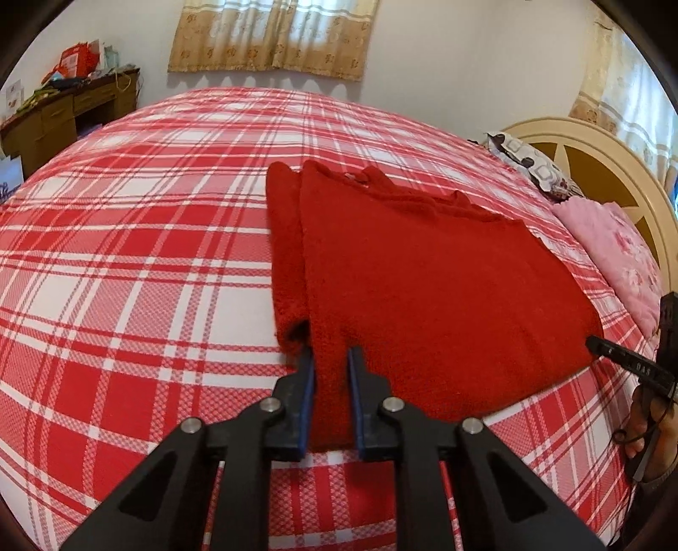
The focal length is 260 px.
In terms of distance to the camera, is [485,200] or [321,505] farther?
[485,200]

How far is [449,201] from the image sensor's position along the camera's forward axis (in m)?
0.322

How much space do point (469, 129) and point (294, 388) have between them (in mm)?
2393

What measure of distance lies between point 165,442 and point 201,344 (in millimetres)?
78

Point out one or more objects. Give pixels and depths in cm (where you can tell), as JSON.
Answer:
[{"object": "red-and-white plaid sheet", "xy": [127, 254], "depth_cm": 15.3}, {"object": "cream headboard", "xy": [601, 144]}, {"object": "pink blanket", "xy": [614, 254]}, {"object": "red knit garment", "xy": [423, 275], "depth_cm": 17.8}]

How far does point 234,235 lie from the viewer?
0.632ft

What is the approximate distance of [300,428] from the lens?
0.233 ft

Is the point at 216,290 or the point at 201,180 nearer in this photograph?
the point at 216,290

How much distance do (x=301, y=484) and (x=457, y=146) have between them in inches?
42.56

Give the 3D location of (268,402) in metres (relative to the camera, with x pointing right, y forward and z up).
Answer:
(-0.021, 0.078, -0.037)

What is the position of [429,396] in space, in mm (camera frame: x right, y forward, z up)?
(52, 122, -56)

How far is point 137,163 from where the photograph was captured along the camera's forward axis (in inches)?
9.56

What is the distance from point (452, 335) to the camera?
0.148 m

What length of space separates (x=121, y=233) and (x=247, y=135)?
0.918 ft

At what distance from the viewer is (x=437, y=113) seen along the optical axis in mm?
1710

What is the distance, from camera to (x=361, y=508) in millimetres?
86

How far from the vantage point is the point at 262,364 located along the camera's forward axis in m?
0.129

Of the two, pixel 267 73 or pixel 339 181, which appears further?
pixel 267 73
